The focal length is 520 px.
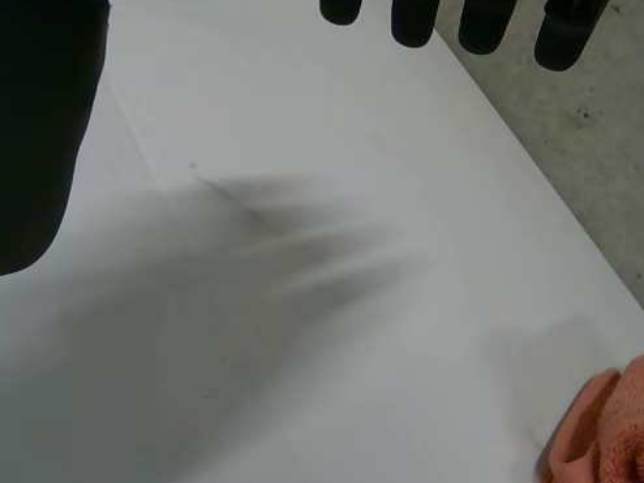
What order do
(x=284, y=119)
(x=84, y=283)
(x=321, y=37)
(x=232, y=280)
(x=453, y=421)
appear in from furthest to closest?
(x=321, y=37), (x=284, y=119), (x=453, y=421), (x=232, y=280), (x=84, y=283)

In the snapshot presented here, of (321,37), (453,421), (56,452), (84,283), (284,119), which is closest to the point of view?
(56,452)

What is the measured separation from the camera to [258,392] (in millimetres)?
194

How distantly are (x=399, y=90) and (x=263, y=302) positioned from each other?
30.4 cm

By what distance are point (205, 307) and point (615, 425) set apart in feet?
0.683

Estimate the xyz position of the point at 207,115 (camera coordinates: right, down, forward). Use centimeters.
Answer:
(-5.9, -6.6, 26.4)

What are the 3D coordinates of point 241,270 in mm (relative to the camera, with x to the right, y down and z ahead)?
(-34, 12, 221)

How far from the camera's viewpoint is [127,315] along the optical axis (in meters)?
0.177

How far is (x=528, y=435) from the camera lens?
0.944 ft

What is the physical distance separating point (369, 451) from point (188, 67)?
212 mm

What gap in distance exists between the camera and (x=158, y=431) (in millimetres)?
162

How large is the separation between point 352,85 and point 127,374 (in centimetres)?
29.6

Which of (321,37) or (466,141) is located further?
(466,141)

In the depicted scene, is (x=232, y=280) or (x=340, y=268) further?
(x=340, y=268)

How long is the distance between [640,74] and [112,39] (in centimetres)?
55.5

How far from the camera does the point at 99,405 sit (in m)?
0.155

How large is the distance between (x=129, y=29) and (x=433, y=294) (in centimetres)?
22.2

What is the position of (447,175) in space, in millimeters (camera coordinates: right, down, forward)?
(103, -54, 419)

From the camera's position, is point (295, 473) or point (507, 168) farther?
point (507, 168)

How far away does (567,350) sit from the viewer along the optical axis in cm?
38.2

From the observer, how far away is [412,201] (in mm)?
354

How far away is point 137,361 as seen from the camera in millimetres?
170

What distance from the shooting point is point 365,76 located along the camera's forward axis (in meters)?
0.423
